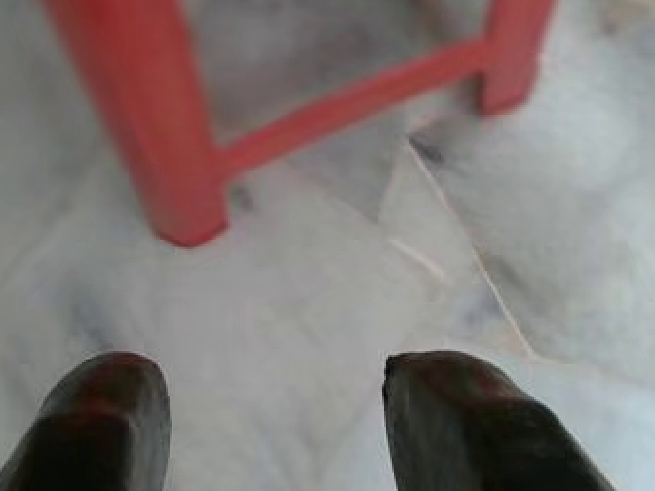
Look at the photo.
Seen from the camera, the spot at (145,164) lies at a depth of 496 millimeters.
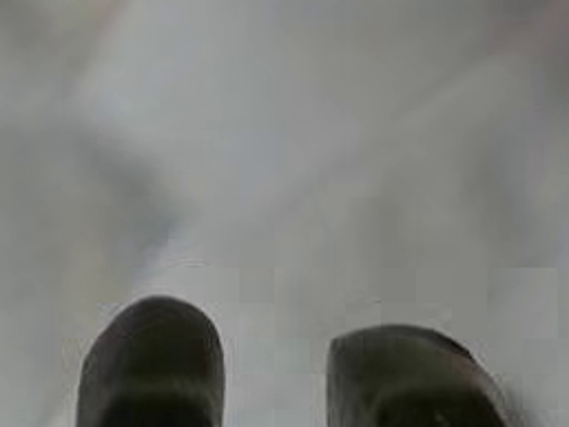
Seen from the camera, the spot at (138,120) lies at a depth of 669 millimeters.
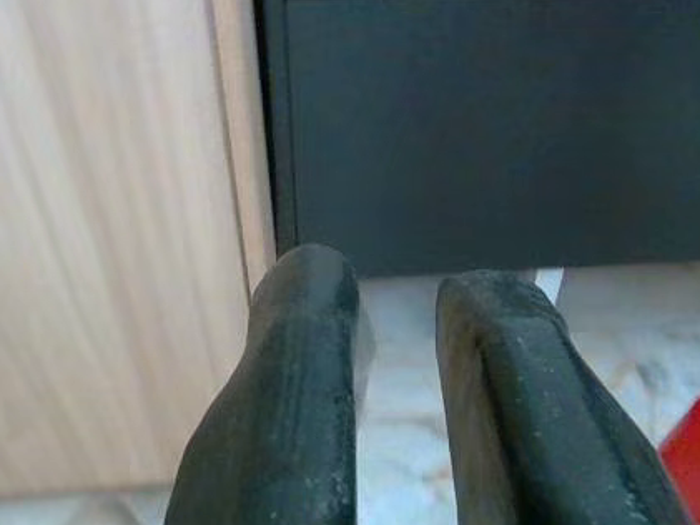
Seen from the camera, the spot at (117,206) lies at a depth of 474 millimeters.
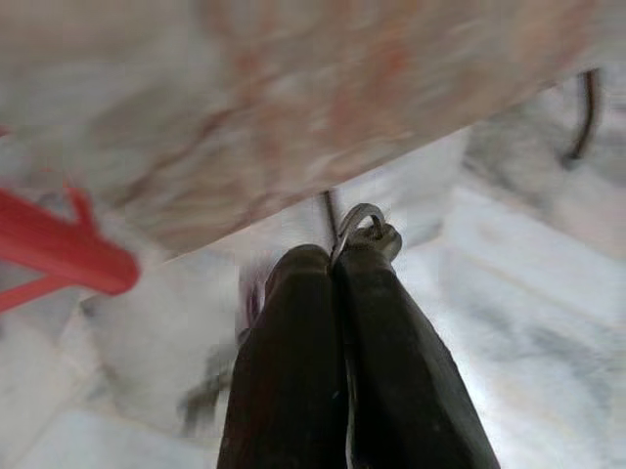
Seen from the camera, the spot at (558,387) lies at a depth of 613 millimeters.
